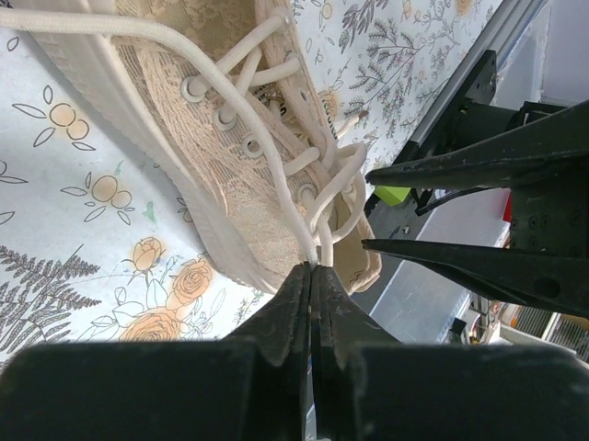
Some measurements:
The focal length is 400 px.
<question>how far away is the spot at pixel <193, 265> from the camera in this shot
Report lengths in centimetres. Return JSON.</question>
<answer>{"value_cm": 24.6}</answer>
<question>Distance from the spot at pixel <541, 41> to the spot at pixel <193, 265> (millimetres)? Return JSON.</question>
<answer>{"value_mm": 640}</answer>
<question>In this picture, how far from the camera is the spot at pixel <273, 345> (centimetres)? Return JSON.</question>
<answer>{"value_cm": 7.6}</answer>
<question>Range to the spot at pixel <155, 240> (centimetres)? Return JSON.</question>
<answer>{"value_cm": 22.0}</answer>
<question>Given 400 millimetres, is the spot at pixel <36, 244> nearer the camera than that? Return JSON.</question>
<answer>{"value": true}</answer>
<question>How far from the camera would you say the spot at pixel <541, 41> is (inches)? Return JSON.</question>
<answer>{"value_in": 23.2}</answer>
